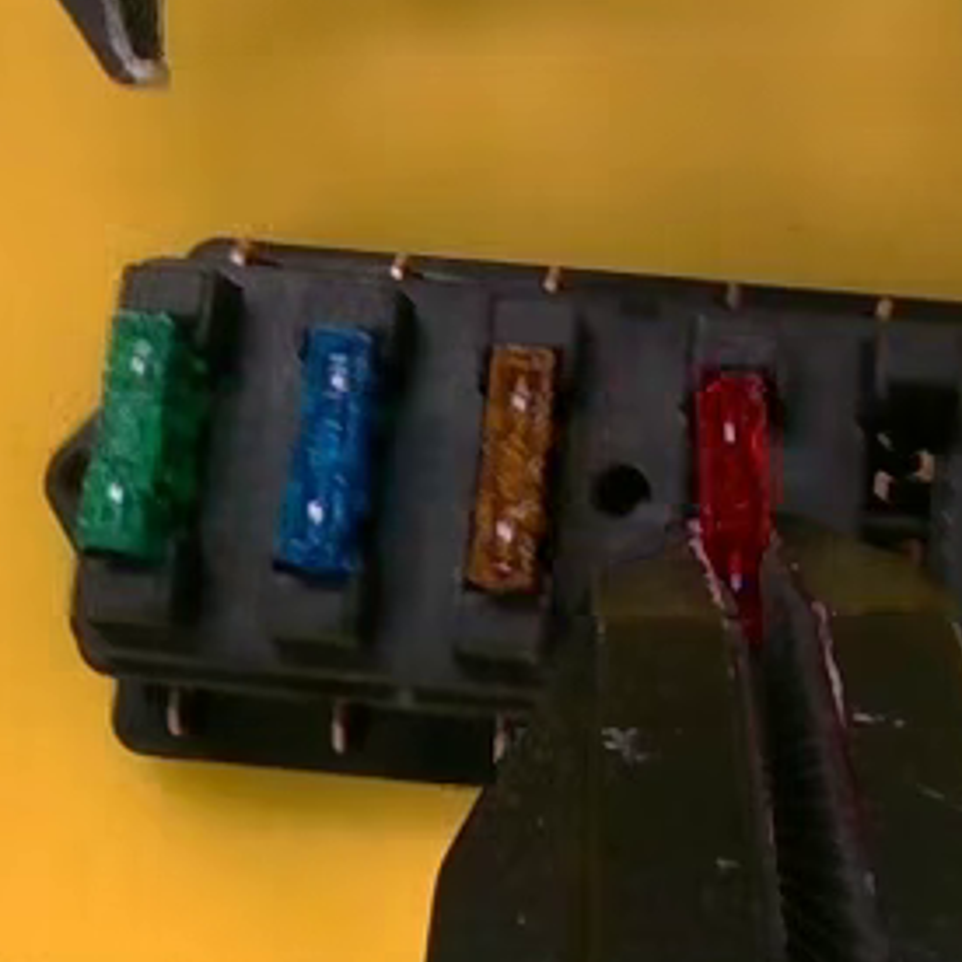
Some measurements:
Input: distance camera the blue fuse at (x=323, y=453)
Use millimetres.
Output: 116
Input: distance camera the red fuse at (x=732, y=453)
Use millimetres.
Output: 112
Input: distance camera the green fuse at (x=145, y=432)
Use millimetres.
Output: 116
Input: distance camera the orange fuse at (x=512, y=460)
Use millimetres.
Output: 117
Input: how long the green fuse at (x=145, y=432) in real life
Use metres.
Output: 0.022
